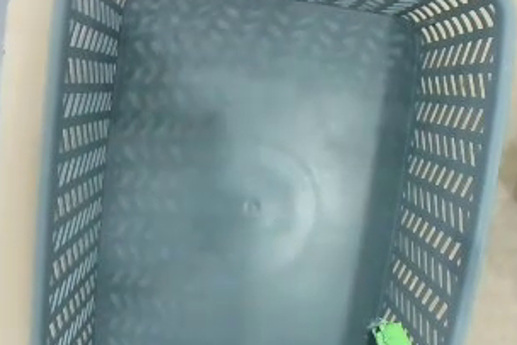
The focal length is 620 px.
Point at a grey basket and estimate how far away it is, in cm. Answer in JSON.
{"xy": [274, 106], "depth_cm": 40.1}
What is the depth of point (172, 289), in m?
0.422
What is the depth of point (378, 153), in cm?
40.4
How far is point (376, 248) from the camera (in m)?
0.414
